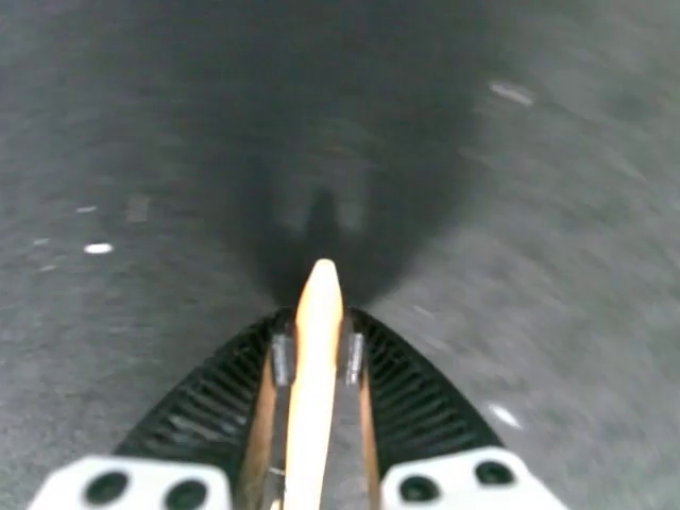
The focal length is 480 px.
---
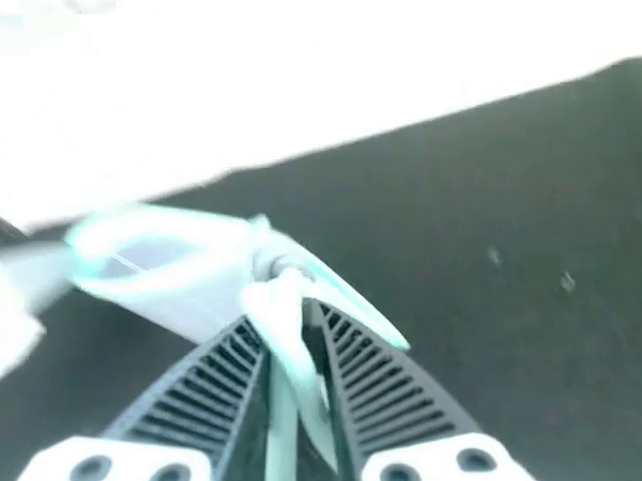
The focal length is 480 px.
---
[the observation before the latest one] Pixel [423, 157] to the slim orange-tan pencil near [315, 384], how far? About 2.6in
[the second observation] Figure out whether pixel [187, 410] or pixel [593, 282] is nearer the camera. Pixel [187, 410]
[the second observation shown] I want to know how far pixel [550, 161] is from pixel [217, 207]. About 13.3in
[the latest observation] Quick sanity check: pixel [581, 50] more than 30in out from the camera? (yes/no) No
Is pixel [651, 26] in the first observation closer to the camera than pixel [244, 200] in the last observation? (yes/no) Yes
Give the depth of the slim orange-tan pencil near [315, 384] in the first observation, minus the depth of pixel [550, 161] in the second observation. -10.9in
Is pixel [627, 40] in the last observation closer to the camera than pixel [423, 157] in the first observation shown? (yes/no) No
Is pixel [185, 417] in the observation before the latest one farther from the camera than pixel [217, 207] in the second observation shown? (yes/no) No
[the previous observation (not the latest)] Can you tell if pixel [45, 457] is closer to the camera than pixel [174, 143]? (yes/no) No
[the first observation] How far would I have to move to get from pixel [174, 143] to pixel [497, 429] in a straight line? About 5.2in
